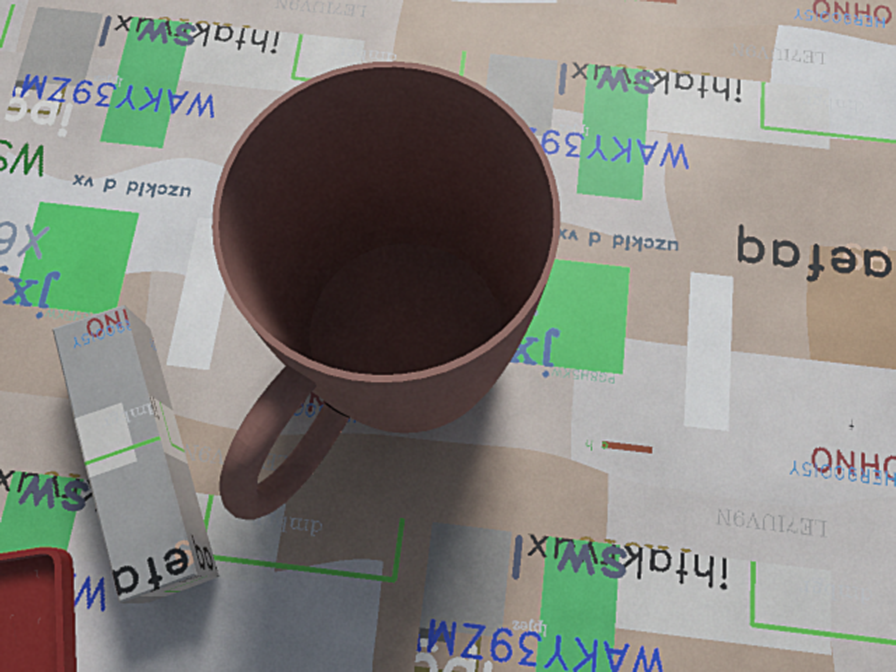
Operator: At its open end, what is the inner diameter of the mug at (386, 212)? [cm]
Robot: 8.5 cm
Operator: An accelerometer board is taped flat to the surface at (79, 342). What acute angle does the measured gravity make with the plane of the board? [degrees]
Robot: 90 degrees
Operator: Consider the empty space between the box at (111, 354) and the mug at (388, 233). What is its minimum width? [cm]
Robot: 2.8 cm
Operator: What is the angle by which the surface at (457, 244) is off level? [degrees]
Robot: 83 degrees
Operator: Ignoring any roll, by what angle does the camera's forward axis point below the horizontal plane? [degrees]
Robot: 74 degrees
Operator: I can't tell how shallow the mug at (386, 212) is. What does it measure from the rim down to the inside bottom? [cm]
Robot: 10.6 cm
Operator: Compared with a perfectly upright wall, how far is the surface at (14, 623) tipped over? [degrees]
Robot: 90 degrees
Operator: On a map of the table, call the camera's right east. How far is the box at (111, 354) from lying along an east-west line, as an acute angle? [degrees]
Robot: 70 degrees
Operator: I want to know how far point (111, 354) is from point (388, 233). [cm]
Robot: 10.7 cm
